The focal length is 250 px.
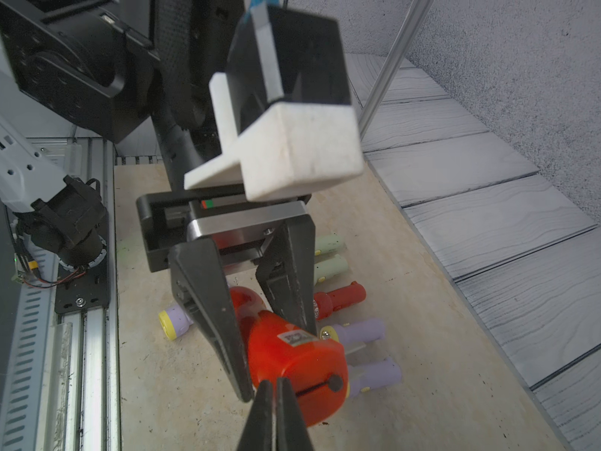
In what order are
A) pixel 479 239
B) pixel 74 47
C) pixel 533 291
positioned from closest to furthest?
pixel 74 47, pixel 533 291, pixel 479 239

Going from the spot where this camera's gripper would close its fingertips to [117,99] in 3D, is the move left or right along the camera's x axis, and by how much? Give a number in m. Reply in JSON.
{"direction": "left", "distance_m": 0.104}

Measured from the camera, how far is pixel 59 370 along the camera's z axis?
1.015 ft

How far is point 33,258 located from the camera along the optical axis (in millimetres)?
377

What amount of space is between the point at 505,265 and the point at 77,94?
72.0 centimetres

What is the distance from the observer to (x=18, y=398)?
11.04 inches

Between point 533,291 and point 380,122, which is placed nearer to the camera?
point 533,291

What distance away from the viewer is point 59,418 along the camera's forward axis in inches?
11.14

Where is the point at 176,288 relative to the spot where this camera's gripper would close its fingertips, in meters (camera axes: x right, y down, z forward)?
(-0.062, -0.023, 0.043)

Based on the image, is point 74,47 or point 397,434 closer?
point 74,47

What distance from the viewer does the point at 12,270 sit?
358mm

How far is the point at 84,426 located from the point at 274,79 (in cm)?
44.9

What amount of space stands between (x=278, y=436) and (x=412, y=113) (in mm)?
802

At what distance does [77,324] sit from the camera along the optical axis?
34.7cm

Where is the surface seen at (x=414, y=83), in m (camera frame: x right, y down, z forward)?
(0.294, -0.347, 0.722)

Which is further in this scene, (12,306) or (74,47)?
(12,306)

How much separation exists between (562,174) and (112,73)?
27.04 inches

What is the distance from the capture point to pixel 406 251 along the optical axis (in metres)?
0.644

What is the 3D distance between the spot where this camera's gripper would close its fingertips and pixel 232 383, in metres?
0.044

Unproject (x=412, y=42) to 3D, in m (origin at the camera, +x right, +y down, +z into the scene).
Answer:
(0.275, -0.428, 0.694)

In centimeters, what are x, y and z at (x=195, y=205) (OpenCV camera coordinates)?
(-5.3, -0.9, 12.3)

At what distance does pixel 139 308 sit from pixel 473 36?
2.720 ft

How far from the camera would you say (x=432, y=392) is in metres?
0.458

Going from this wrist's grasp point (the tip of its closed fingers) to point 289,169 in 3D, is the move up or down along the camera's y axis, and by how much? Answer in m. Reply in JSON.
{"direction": "up", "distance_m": 0.070}

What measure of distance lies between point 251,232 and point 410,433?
0.453 meters

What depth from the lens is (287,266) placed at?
0.147m

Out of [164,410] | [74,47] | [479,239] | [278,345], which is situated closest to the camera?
[278,345]
